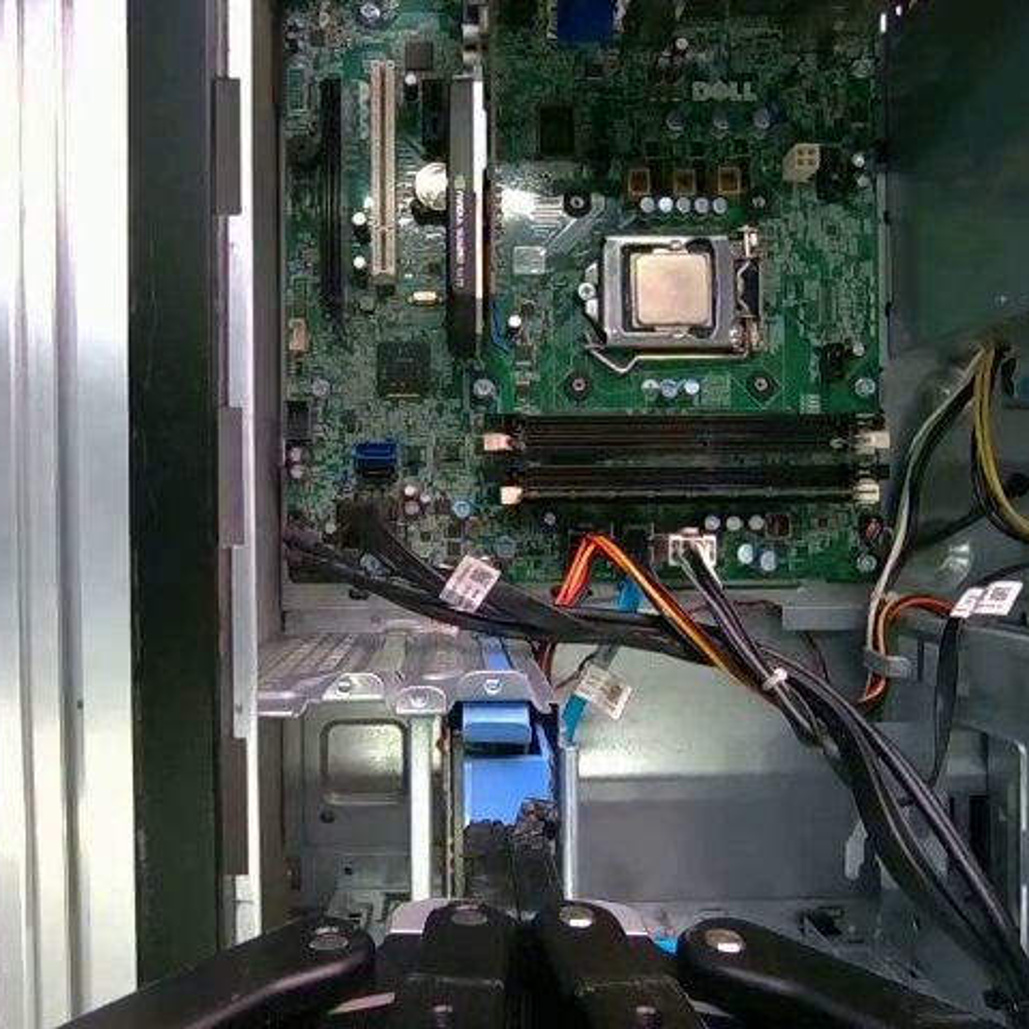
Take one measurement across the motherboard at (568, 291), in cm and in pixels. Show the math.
Actual size ≈ 24.4 cm
Opposite edges: (284, 291), (877, 291)
Size in pixels = 877 - 284 = 593 px
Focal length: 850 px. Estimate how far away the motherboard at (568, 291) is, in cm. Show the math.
Depth = focal length · actual size / size in pixels = 850 · 24.4 / 593 = 35.0 cm
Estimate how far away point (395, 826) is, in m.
0.361
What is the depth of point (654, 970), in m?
0.100
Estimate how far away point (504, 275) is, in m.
0.347
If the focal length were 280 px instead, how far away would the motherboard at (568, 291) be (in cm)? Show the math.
Depth = focal length · actual size / size in pixels = 280 · 24.4 / 593 = 11.5 cm
